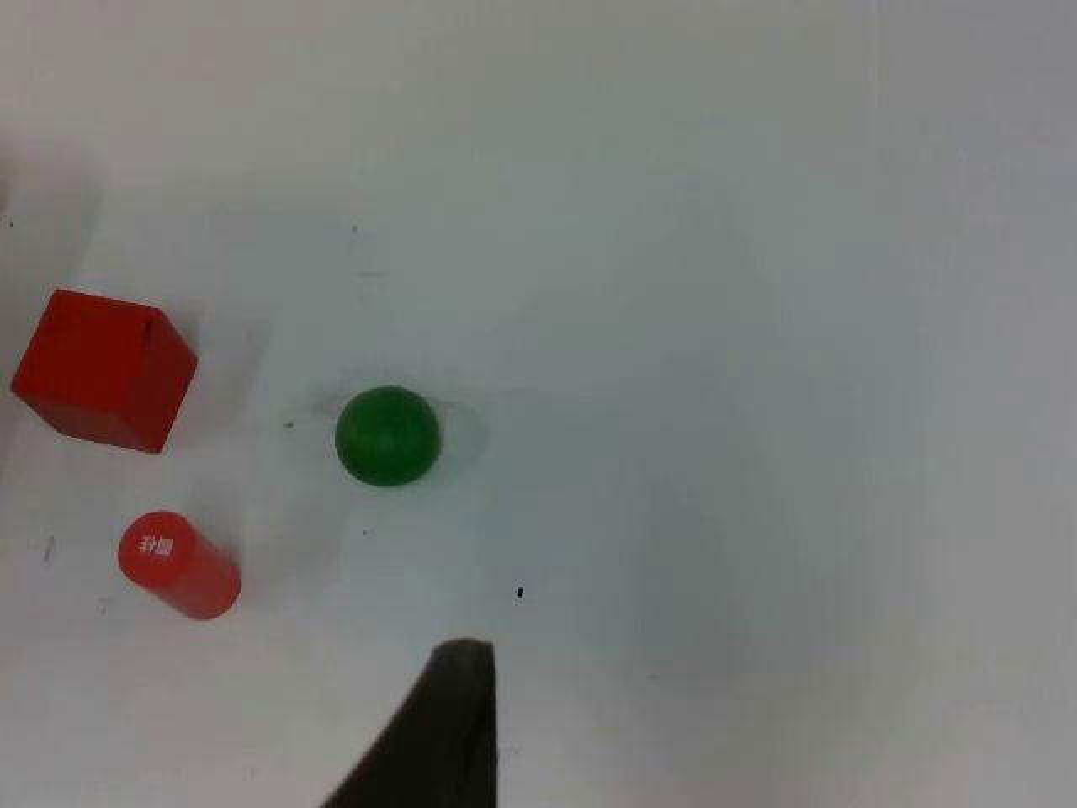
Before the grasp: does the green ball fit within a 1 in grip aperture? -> No.
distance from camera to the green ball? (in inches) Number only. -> 16.6
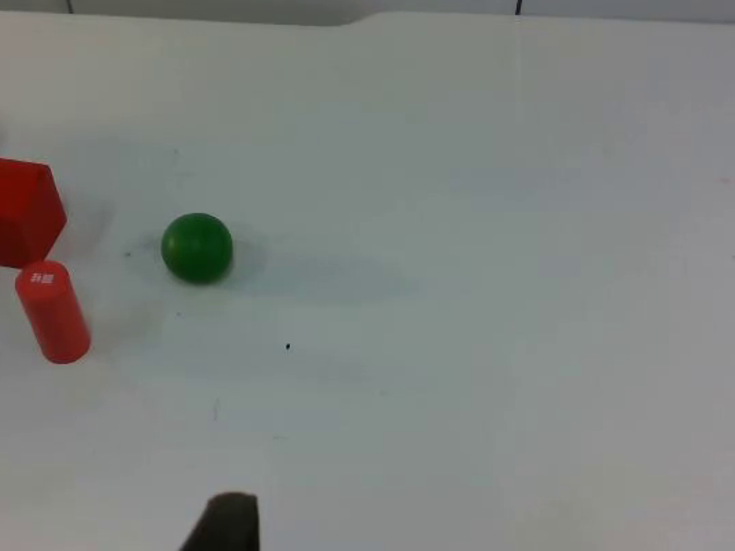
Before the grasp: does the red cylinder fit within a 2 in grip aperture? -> Yes.
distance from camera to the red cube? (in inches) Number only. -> 19.9
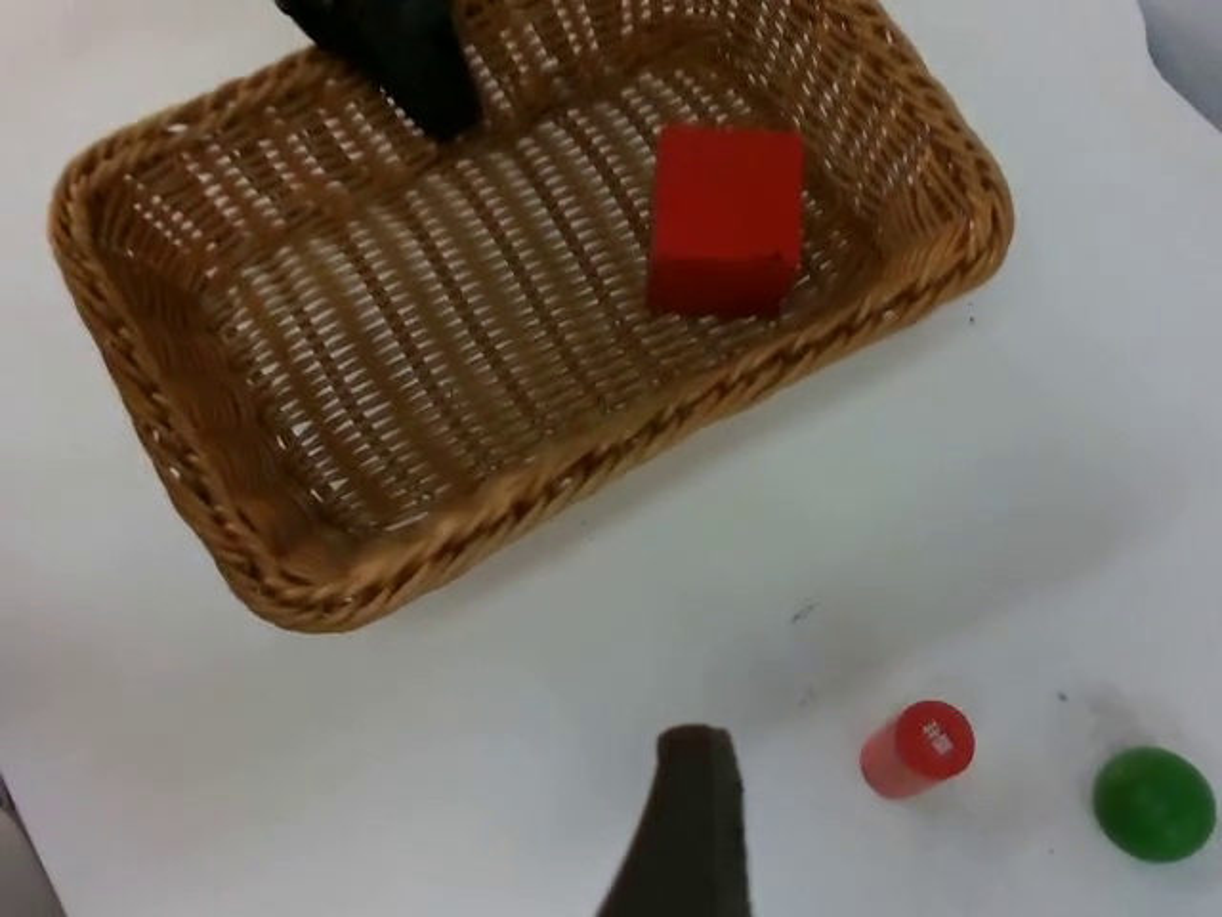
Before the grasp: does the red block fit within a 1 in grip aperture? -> No.
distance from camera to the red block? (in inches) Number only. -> 18.9
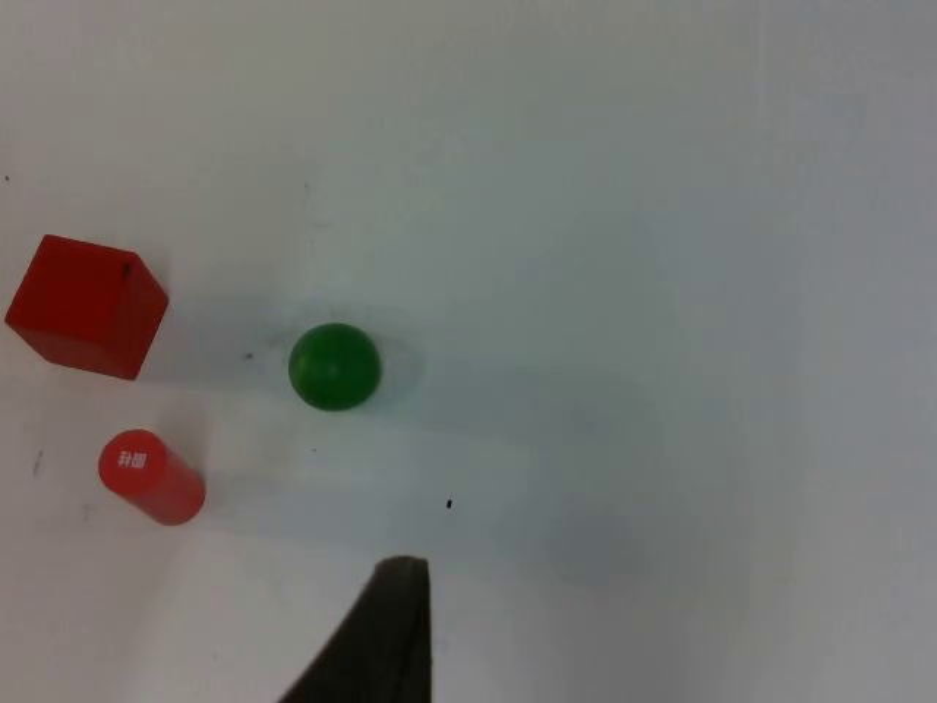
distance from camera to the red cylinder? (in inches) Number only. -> 14.9
